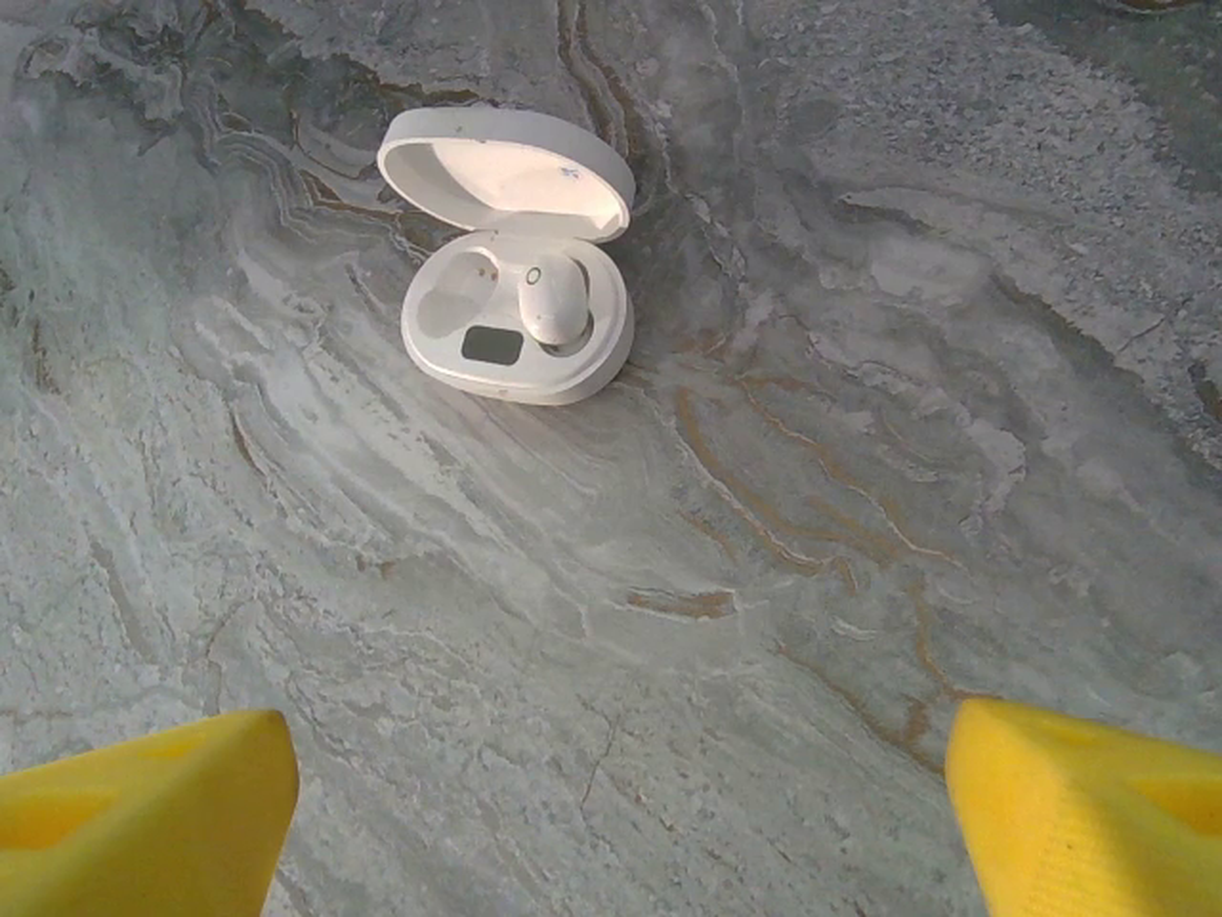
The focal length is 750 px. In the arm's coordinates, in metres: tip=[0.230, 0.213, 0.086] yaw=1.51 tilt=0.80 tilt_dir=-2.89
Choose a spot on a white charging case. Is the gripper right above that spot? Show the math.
White charging case: pixel (527, 180)
Where the gripper would land: (724, 722)
Error right in the image ≈ -0.029 m
Error up in the image ≈ 0.117 m
Image right, in the arm's axes = (cos(yaw), sin(yaw)) = (cos(1.51), sin(1.51)) = (0.061, 0.998)
Image up, in the arm's axes = (-sin(yaw), cos(yaw)) = (-0.998, 0.061)
Move = error right × image right + error up × image up = -0.029 × (0.061, 0.998) + 0.117 × (-0.998, 0.061) = (-0.119, -0.022) m
Goal = tip + move = (0.230, 0.213) + (-0.119, -0.022) = (0.111, 0.191) m
Distance to move = √((-0.119)² + (-0.022)²) = 0.121 m
Lined up (within 0.02 m)? 0.121 ≥ 0.02, so no
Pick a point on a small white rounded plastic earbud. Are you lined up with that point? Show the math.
Small white rounded plastic earbud: pixel (554, 297)
Where the gripper would land: (724, 722)
Error right in the image ≈ -0.027 m
Error up in the image ≈ 0.091 m
Image right, in the arm's axes = (cos(yaw), sin(yaw)) = (cos(1.51), sin(1.51)) = (0.061, 0.998)
Image up, in the arm's axes = (-sin(yaw), cos(yaw)) = (-0.998, 0.061)
Move = error right × image right + error up × image up = -0.027 × (0.061, 0.998) + 0.091 × (-0.998, 0.061) = (-0.092, -0.021) m
Goal = tip + move = (0.230, 0.213) + (-0.092, -0.021) = (0.138, 0.192) m
Distance to move = √((-0.092)² + (-0.021)²) = 0.094 m
Lined up (within 0.02 m)? 0.094 ≥ 0.02, so no
